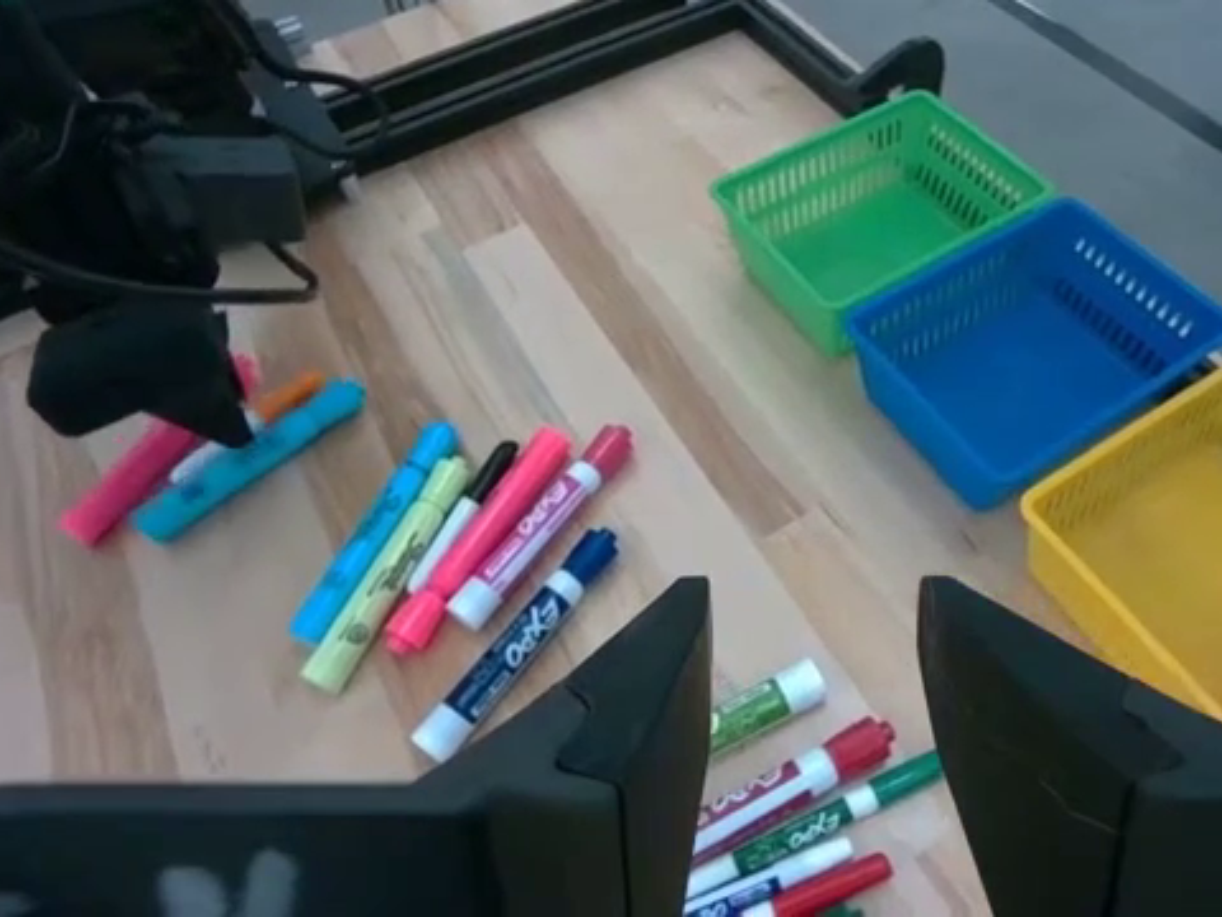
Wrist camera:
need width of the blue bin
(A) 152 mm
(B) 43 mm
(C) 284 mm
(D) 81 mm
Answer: A
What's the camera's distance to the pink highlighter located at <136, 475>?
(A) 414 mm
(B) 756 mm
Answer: A
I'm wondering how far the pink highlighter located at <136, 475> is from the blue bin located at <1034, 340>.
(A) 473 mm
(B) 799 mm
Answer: A
